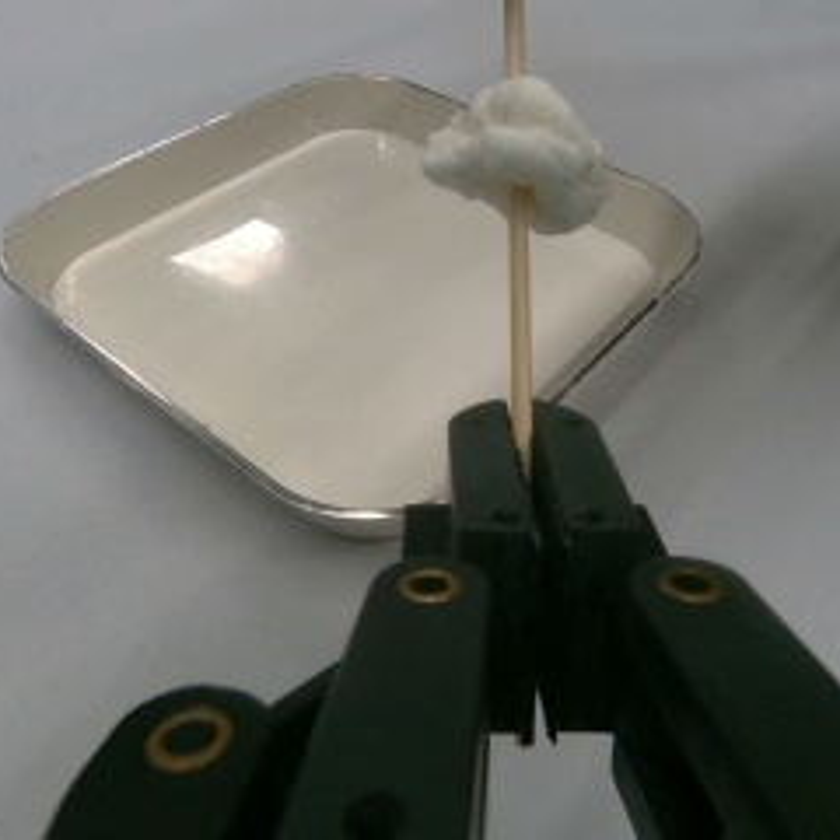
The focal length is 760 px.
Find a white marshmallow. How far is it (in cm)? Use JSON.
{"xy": [516, 141], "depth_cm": 12.1}
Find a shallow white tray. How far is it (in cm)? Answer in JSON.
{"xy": [260, 264], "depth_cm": 22.1}
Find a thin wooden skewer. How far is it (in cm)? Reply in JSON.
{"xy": [523, 421], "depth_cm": 10.4}
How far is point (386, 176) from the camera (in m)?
0.255
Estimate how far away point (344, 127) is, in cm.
27.2
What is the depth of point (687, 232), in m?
0.216
